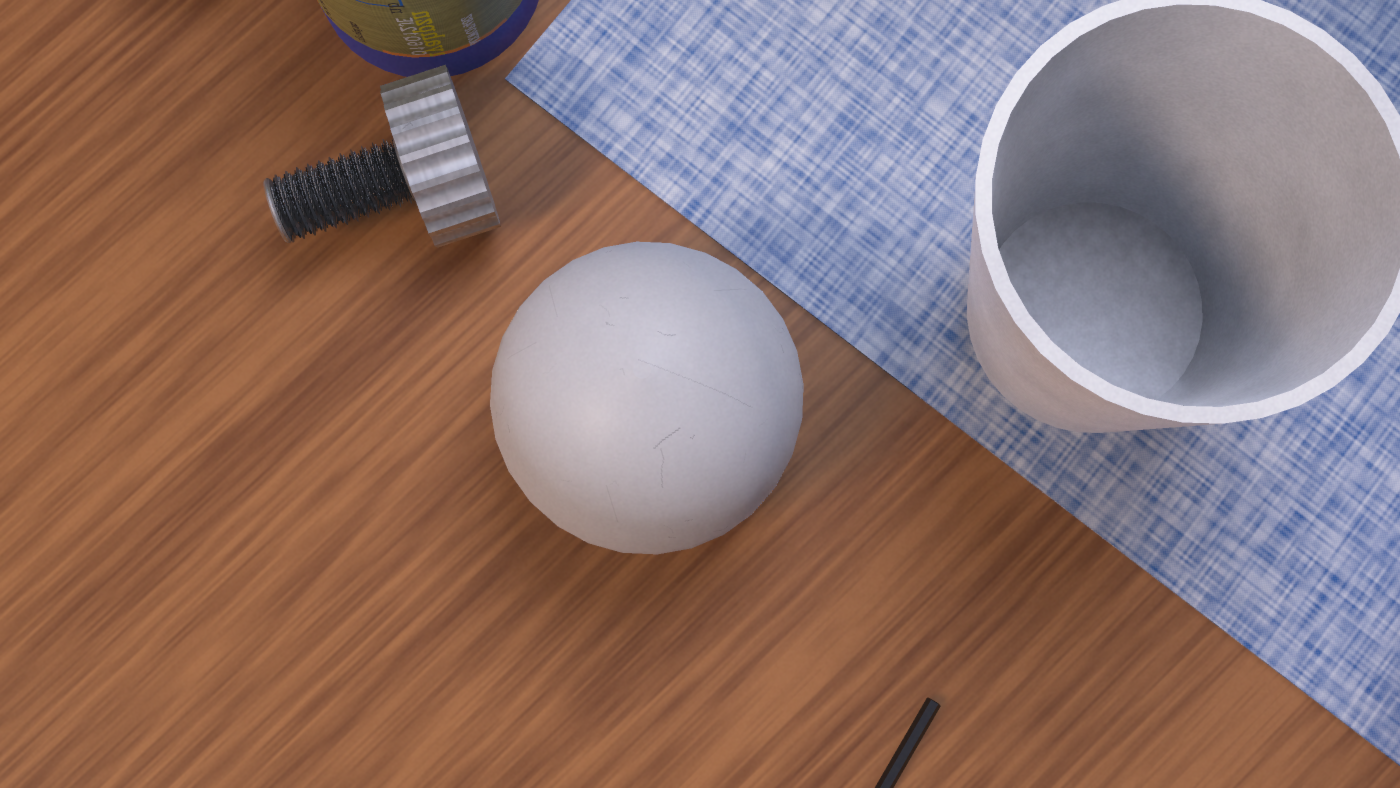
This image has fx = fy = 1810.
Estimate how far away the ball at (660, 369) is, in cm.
37.4
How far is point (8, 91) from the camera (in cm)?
43.4
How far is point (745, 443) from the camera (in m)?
0.363
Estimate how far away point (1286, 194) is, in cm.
37.2
